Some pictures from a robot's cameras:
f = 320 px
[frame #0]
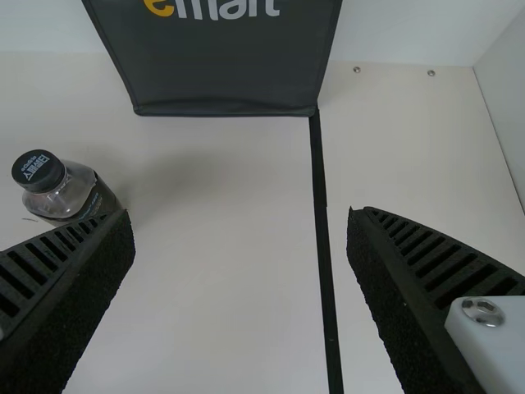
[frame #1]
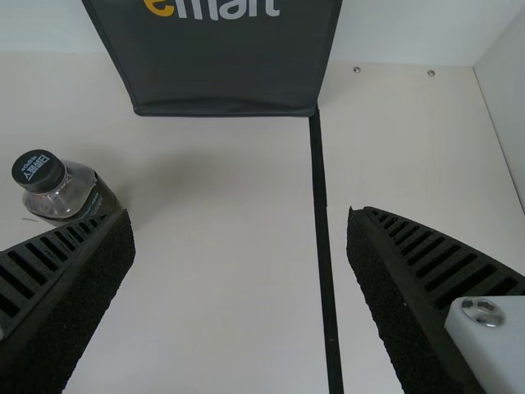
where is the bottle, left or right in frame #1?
Left.
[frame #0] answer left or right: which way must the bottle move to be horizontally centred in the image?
Right.
